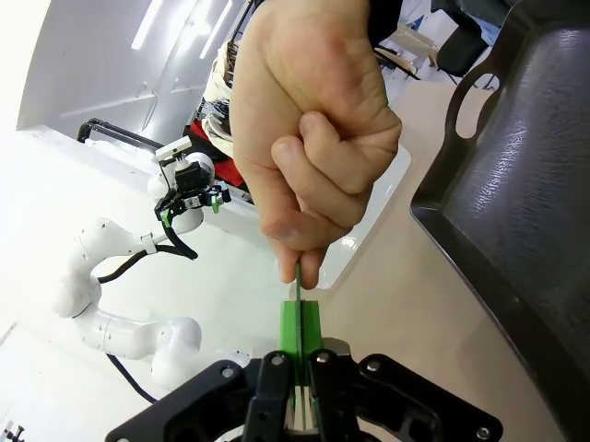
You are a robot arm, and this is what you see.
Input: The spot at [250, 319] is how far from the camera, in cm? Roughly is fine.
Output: It's roughly 196cm from the lens.
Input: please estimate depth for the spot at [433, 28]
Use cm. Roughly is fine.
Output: Roughly 265cm from the viewpoint.
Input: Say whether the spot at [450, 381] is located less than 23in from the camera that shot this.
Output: Yes.
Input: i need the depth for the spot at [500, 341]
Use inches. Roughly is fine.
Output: Maybe 9in.
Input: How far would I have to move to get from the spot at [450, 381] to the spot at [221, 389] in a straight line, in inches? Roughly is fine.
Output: roughly 9in
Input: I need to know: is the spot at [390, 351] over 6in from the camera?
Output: Yes.
